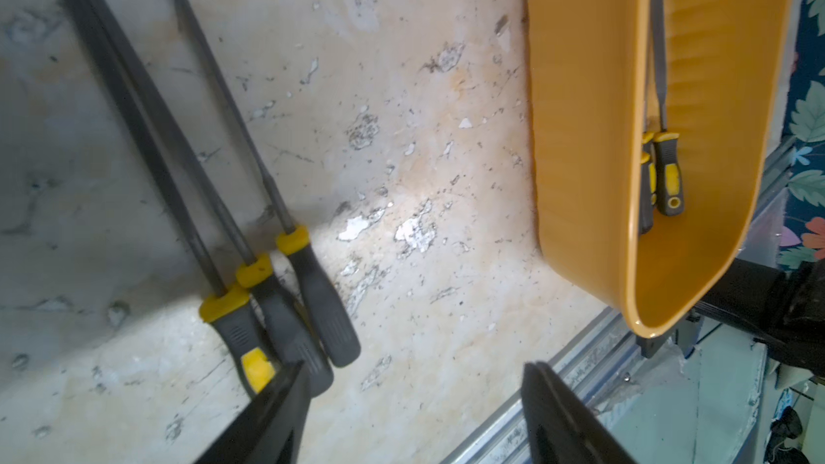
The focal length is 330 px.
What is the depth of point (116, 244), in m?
0.108
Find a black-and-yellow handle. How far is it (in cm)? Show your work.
Location: (670, 199)
Edge pixels: (666, 131), (671, 216)
Size in pixels = sqrt((671 - 666)**2 + (216 - 131)**2) = 85 px
Real size ~ 6.1 cm
Depth = focal length * real size / size in pixels = 330 * 6.1 / 85 = 23.7 cm
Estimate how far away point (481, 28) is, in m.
0.167
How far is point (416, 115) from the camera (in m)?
0.157
